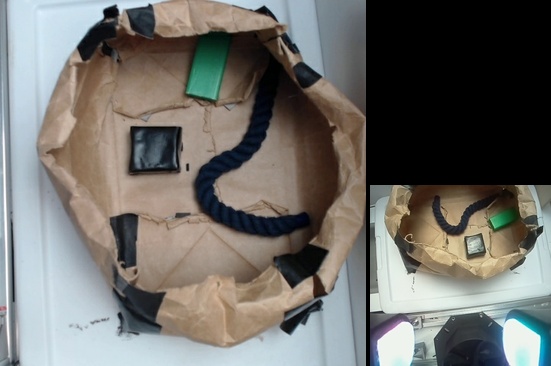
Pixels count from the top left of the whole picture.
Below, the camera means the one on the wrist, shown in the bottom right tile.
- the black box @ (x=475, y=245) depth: 27.1 centimetres
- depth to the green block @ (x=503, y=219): 27.8 centimetres
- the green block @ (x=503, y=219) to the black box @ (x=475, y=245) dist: 8.9 centimetres
